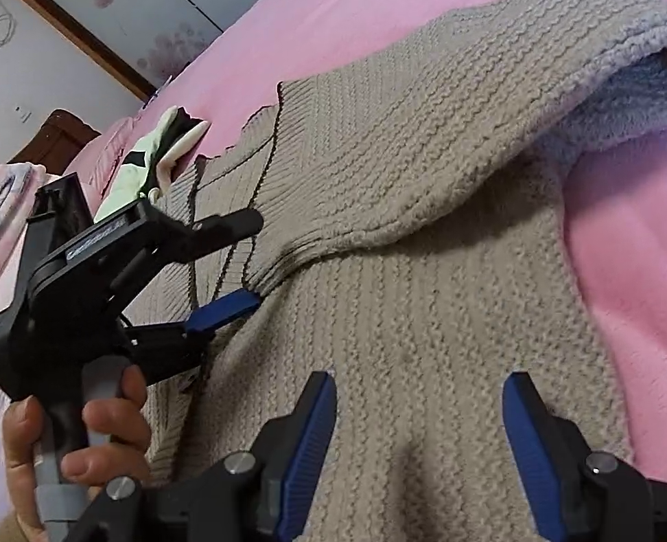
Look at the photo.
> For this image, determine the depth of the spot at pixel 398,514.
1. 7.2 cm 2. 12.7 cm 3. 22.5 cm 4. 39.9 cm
2
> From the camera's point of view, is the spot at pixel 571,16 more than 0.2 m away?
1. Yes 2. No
2
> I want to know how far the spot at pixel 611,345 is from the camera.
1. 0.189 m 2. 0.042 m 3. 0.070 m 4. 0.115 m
4
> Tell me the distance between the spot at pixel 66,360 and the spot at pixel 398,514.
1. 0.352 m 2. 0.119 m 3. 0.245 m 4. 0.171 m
4
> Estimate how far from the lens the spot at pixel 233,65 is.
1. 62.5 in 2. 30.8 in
2
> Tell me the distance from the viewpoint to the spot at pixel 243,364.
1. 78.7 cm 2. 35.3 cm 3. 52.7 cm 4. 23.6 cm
4
